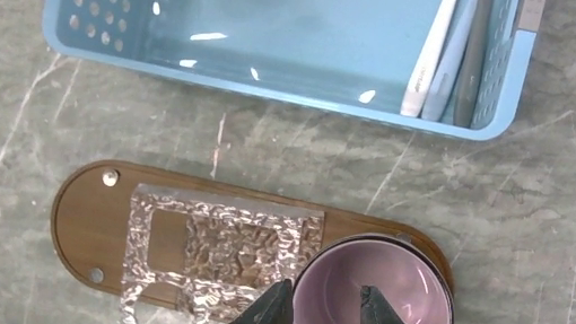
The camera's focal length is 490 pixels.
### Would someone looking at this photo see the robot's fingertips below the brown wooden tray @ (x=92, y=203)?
yes

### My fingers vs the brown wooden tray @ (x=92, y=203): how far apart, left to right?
0.184 metres left

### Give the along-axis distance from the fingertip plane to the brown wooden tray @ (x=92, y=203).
0.172 metres

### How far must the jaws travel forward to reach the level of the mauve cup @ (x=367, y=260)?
0.122 metres

